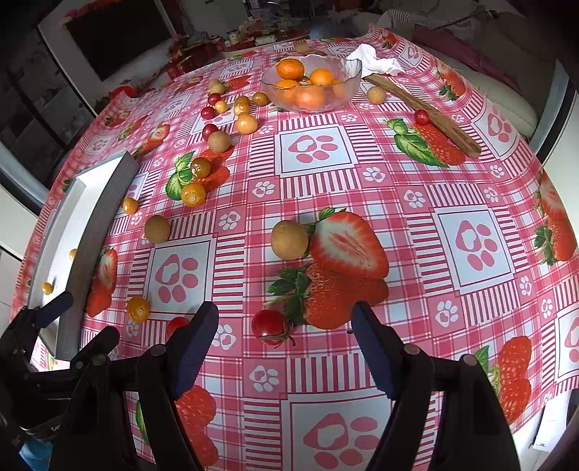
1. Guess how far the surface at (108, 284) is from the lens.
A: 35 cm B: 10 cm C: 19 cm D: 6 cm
C
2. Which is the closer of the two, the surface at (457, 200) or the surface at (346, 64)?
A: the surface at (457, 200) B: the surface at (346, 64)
A
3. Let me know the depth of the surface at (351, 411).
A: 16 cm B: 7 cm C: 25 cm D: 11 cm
D
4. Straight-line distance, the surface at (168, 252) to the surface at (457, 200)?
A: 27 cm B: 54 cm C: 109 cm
A
